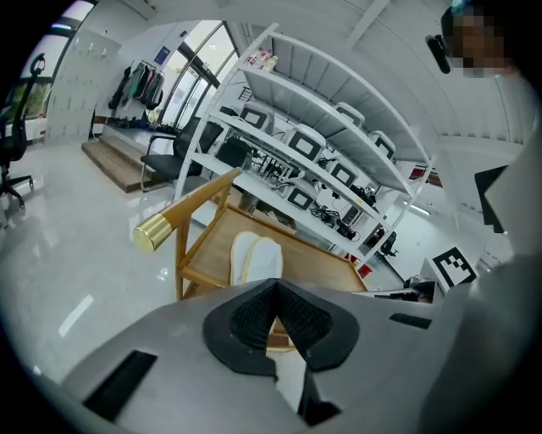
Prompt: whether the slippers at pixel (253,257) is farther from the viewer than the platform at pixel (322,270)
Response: No

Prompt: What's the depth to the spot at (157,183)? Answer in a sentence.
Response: Along the camera's viewing axis, the spot at (157,183) is 126.0 centimeters out.

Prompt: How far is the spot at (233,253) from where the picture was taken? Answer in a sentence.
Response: The spot at (233,253) lies at roughly 28.5 centimeters from the camera.

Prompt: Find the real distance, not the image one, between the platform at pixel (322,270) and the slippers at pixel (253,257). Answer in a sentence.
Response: As the crow flies, the platform at pixel (322,270) to the slippers at pixel (253,257) is 29.3 centimeters.

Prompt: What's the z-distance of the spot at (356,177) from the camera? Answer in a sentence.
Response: The estimated depth of the spot at (356,177) from the camera is 104.5 centimeters.

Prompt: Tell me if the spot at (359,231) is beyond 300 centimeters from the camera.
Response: No

